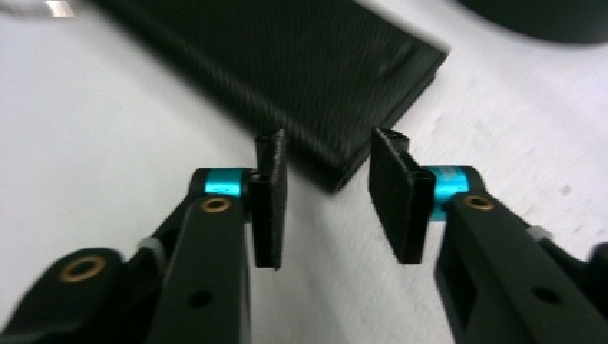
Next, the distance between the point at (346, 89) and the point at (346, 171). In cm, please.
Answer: About 3.7 cm.
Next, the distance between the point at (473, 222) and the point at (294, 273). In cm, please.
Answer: About 6.3 cm.
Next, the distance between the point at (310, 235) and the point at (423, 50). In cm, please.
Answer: About 10.1 cm.
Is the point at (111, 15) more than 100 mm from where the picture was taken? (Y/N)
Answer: Y.
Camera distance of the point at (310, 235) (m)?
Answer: About 0.115 m.
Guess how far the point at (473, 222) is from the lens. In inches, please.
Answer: About 2.5 in.
